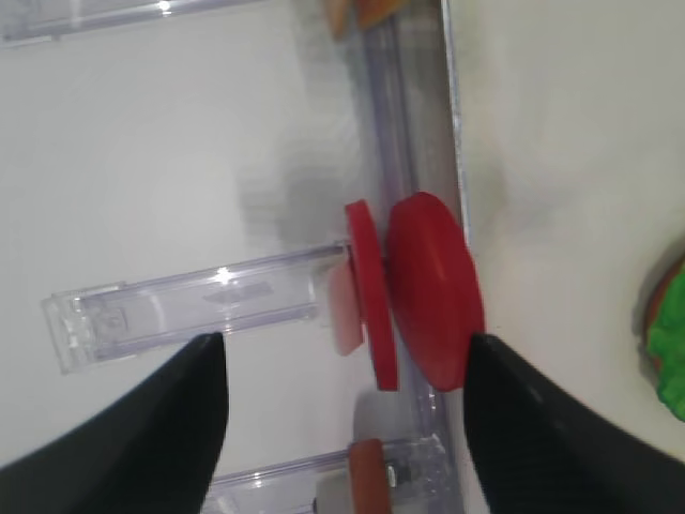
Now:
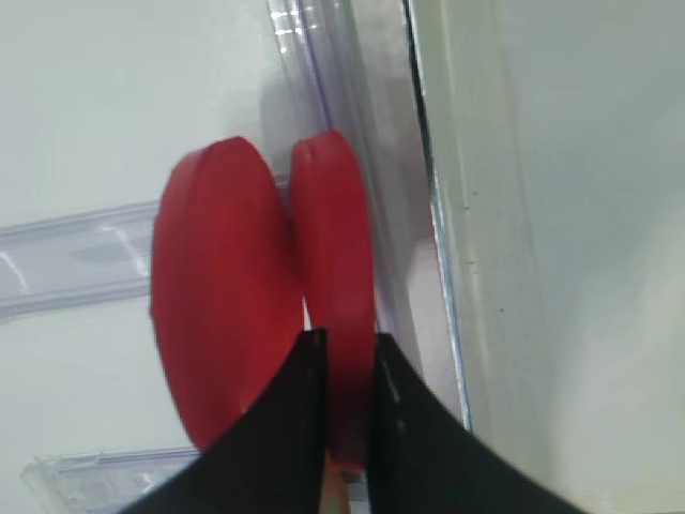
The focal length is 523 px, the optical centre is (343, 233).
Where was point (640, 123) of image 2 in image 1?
[568, 203]
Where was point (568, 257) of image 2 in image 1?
[537, 288]
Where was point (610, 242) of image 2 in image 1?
[561, 277]
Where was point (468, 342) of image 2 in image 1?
hidden
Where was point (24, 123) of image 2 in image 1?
[196, 205]
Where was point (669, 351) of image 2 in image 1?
[606, 355]
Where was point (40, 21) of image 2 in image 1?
[223, 143]
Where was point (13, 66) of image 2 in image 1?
[198, 169]
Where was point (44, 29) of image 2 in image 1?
[225, 147]
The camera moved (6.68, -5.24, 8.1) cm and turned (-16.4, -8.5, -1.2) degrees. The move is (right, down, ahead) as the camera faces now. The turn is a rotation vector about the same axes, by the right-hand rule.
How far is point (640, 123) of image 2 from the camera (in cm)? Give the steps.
In image 1: (568, 203)
Lens distortion: small
Without the rotation = (568, 203) rotated by (16.4, 8.5, 1.2) degrees = (688, 43)
Disparity in y = 43 - 123 = -80 px
Pixels from centre = 43 - 233 = -190 px
Depth = (focal length * move down - pixels from centre * move ahead) / disparity = (523 * (-5.24) - (-190) * 8.1) / (-80) = (-2740.52 - (-1539)) / (-80) = -1201.52 / (-80) = 15.0 cm
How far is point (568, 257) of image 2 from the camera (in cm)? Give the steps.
In image 1: (537, 288)
Lens distortion: small
Without the rotation = (537, 288) rotated by (16.4, 8.5, 1.2) degrees = (634, 141)
Disparity in y = 141 - 257 = -116 px
Pixels from centre = 141 - 233 = -92 px
Depth = (focal length * move down - pixels from centre * move ahead) / disparity = (523 * (-5.24) - (-92) * 8.1) / (-116) = (-2740.52 - (-745.2)) / (-116) = -1995.32 / (-116) = 17.2 cm
